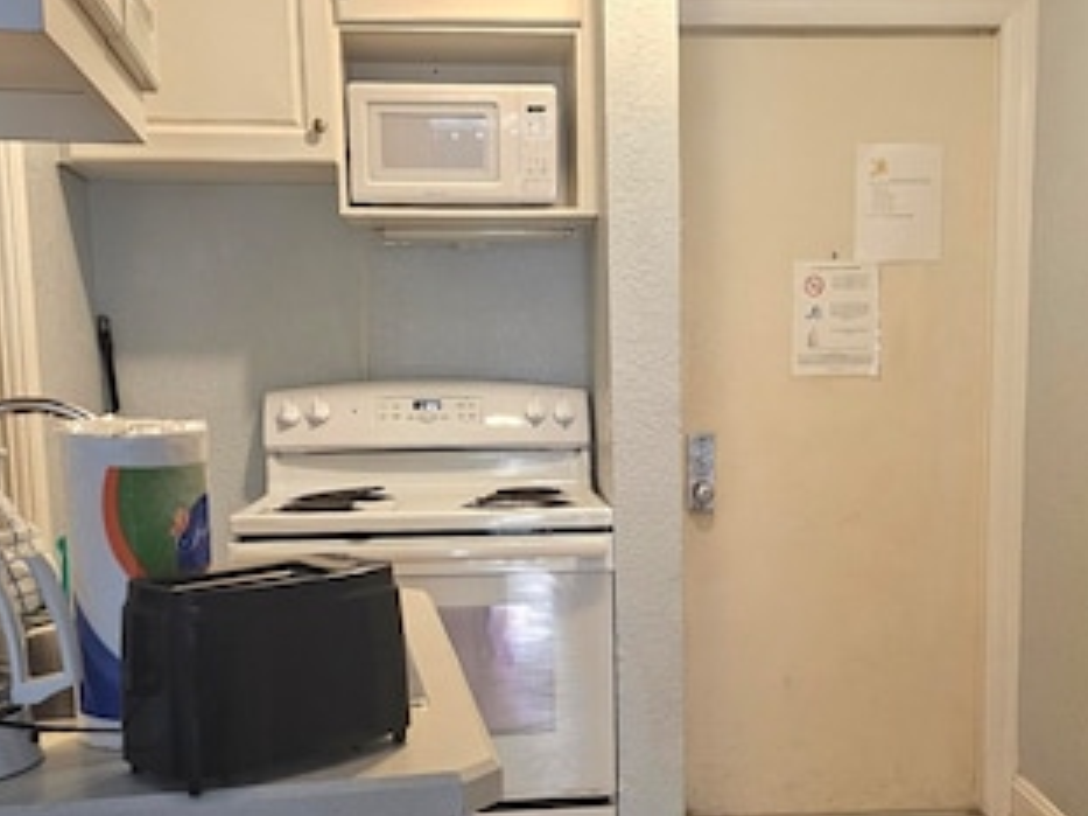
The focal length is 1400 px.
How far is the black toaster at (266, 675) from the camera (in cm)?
99.5
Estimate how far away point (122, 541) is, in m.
1.085
